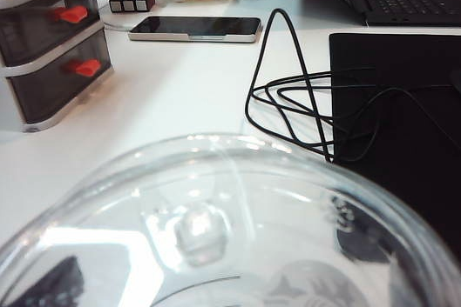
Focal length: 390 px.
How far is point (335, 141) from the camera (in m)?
0.296
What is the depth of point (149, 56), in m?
0.458
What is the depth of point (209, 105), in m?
0.357
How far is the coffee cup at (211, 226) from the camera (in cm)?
22.2
